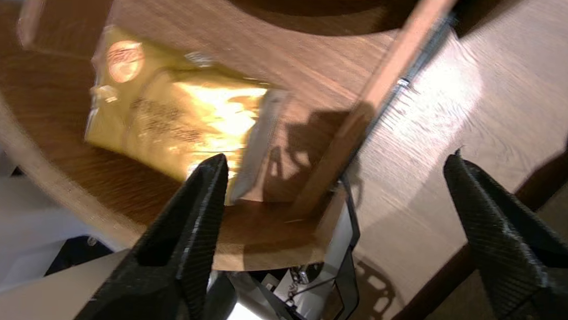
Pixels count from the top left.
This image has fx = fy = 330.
1. Camera-wise, pixel (236, 216) or pixel (459, 123), which is closer?
A) pixel (459, 123) B) pixel (236, 216)
B
2. Is pixel (128, 224) farther from the camera than pixel (95, 139)?
A) No B) Yes
A
3. How much more distant from the viewpoint is pixel (555, 113) than pixel (329, 198)?
A) 40.7 cm B) 169.5 cm C) 65.5 cm D) 105.4 cm
A
4. What is the Euclidean distance between pixel (452, 103) and pixel (459, 123)?
A) 5.1 cm B) 9.3 cm
A
